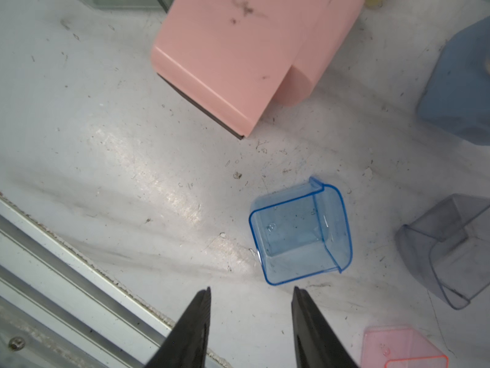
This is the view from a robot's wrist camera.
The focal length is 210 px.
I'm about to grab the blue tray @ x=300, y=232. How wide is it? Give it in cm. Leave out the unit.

7.3

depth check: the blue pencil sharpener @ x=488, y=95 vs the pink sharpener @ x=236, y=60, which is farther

blue pencil sharpener

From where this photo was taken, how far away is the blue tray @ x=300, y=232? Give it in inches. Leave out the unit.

6.1

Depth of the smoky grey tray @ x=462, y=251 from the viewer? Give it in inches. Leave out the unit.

6.5

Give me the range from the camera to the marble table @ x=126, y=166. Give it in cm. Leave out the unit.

13.6

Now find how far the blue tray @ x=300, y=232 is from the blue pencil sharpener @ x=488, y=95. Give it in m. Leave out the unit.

0.122

